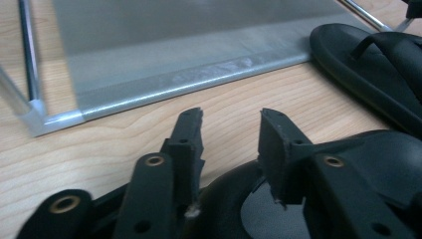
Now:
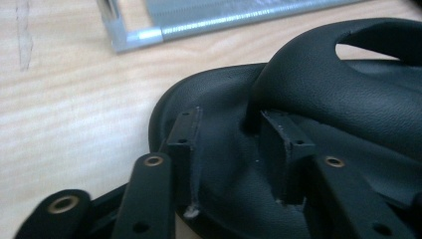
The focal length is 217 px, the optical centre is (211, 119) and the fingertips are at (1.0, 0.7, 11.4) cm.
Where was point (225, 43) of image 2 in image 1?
[148, 118]
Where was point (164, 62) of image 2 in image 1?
[85, 141]
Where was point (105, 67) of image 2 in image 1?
[20, 150]
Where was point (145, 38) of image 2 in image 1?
[65, 120]
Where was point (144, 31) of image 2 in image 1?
[63, 114]
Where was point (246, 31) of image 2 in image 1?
[169, 104]
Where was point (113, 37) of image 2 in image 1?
[27, 125]
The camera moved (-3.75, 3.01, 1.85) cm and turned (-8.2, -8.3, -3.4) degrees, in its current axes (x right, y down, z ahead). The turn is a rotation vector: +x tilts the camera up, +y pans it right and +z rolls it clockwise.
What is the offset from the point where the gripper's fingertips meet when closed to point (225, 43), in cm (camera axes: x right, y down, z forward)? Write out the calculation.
Match in image 1: (148, 118)
Lens distortion: small
Corrected for the turn = (148, 118) rotated by (8.2, 8.3, 3.4) degrees = (182, 84)
Parallax in x = 182 − 225 = -43 px
Pixels from centre = 182 − 211 = -29 px
Depth = (focal length × move right − pixels from centre × move ahead) ÷ parallax = (217 × (-3.75) − (-29) × 1.85) ÷ (-43) = (-813.75 − (-53.65)) ÷ (-43) = -760.1 ÷ (-43) = 17.7 cm
Right of the camera = (x − centre x) × depth ÷ focal length = (225 − 211) × 17.7 ÷ 217 = 1.1 cm
Down from the camera = (y − centre y) × depth ÷ focal length = (43 − 119) × 17.7 ÷ 217 = -6.2 cm
Offset = (right, down, depth) − fingertips = (1.1, -6.2, 17.7) − (1.0, 0.7, 11.4) = (0.1, -6.9, 6.3) cm
Between the fingers? no
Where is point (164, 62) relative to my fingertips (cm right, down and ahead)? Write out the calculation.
Match in image 1: (85, 141)
Lens distortion: small
Corrected for the turn = (85, 141) rotated by (8.2, 8.3, 3.4) degrees = (124, 103)
Parallax in y = 103 − 62 = 41 px
Pixels from centre = 103 − 119 = -16 px
Depth = (focal length × move down − pixels from centre × move ahead) ÷ parallax = (217 × 3.01 − (-16) × 1.85) ÷ 41 = (653.17 − (-29.6)) ÷ 41 = 682.77 ÷ 41 = 16.7 cm
Right of the camera = (x − centre x) × depth ÷ focal length = (164 − 211) × 16.7 ÷ 217 = -3.6 cm
Down from the camera = (y − centre y) × depth ÷ focal length = (62 − 119) × 16.7 ÷ 217 = -4.4 cm
Offset = (right, down, depth) − fingertips = (-3.6, -4.4, 16.7) − (1.0, 0.7, 11.4) = (-4.6, -5.1, 5.3) cm
Between the fingers? no
